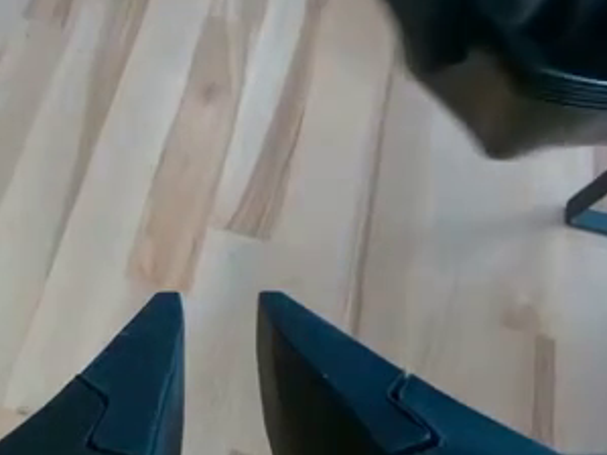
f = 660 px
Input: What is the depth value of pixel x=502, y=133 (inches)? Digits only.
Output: 8.6
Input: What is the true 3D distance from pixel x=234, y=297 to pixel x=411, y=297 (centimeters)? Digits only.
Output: 10.9
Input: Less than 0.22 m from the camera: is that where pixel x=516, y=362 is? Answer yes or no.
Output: no
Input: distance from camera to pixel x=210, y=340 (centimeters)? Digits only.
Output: 39.2
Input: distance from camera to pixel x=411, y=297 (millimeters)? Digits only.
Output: 427
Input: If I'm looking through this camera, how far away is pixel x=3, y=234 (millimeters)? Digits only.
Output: 392
